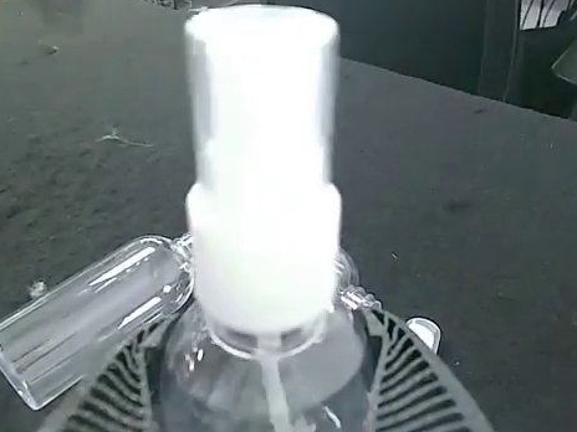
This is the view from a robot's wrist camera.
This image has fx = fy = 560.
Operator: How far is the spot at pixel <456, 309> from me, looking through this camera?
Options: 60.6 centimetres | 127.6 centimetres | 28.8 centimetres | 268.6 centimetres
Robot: 28.8 centimetres
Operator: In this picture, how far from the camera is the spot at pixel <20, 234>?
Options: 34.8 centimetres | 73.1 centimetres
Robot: 34.8 centimetres
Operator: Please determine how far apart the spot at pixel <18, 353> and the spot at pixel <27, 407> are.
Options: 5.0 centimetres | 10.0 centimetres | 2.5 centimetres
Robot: 2.5 centimetres
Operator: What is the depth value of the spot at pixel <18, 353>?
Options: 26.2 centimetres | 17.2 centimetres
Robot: 26.2 centimetres
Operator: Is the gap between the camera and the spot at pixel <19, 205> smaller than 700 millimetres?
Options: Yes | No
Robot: Yes
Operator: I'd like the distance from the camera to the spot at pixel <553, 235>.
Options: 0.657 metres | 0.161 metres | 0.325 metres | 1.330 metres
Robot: 0.325 metres
